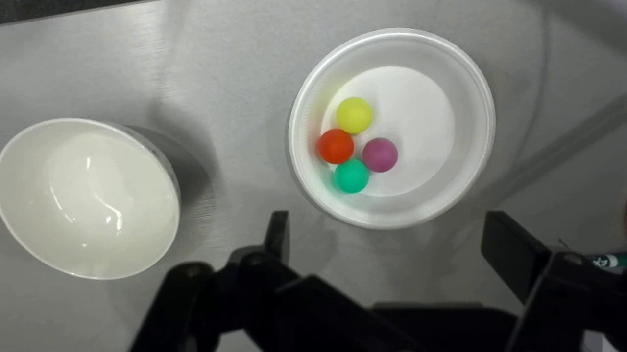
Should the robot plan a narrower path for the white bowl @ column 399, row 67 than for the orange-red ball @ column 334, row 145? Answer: No
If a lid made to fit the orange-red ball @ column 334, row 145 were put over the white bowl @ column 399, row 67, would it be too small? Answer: Yes
